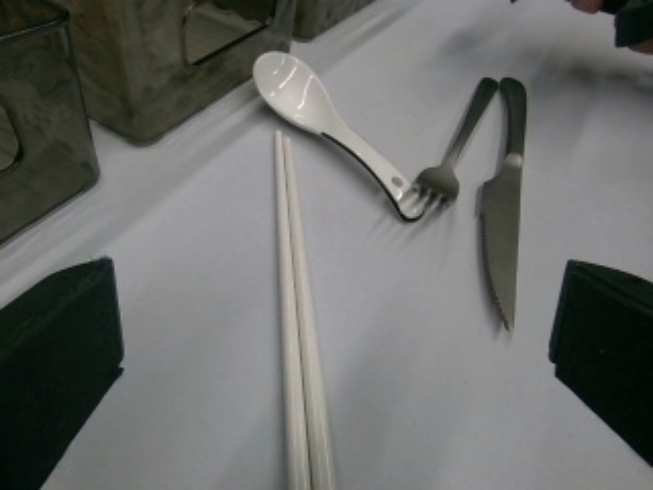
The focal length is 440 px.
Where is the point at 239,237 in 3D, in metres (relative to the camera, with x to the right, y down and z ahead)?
(-0.040, -0.003, 0.203)

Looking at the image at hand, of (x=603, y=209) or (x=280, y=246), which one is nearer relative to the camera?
(x=280, y=246)

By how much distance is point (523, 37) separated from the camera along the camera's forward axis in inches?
16.07

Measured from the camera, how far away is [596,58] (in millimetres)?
405

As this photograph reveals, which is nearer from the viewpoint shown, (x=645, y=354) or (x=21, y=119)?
(x=645, y=354)

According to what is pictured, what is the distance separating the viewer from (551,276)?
221mm

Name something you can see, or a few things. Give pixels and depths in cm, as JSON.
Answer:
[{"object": "chopsticks", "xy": [296, 307], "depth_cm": 18.6}]

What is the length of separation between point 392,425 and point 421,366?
28mm

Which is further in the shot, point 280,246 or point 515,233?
point 515,233

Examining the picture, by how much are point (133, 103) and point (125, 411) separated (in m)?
0.142

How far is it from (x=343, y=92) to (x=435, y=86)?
73 mm

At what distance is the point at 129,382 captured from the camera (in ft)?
0.497

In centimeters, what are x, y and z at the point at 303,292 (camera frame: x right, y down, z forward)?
(-1.0, 2.0, 18.8)

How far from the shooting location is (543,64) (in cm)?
37.9

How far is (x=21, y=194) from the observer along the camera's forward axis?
0.169m

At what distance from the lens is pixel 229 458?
0.142 metres

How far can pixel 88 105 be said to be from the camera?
0.737 feet

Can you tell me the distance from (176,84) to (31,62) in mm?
83
